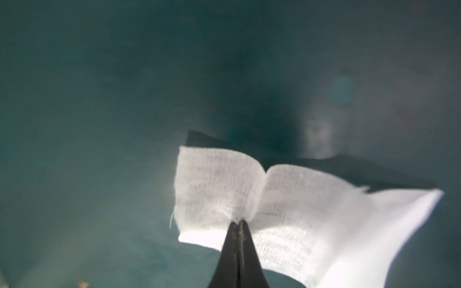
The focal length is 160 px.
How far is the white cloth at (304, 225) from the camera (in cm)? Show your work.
Physical span ≈ 13.5 cm
Endpoints: (175, 201), (403, 244)
Apparent span = sqrt((403 - 175)^2 + (244 - 201)^2) = 232 px
Distance from the camera = focal length * physical span / apparent span = 160 * 13.5 / 232 = 9.3 cm
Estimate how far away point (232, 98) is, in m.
0.069
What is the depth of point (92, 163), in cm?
9.1
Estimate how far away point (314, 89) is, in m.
0.065
